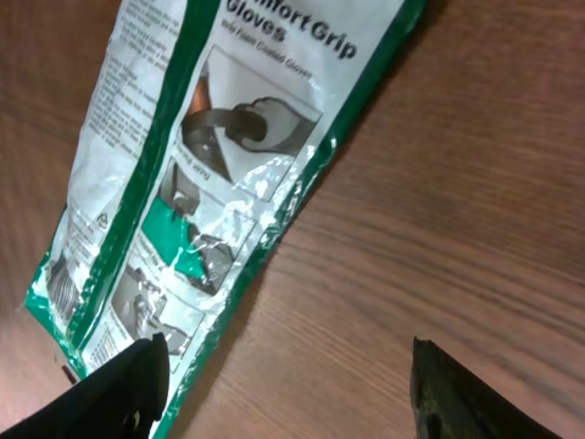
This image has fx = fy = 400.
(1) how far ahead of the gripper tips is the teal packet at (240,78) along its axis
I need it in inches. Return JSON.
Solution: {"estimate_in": 3.1}
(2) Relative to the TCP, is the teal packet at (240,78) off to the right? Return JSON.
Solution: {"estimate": false}
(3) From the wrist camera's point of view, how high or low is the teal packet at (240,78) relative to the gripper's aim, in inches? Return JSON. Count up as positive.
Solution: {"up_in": 2.3}
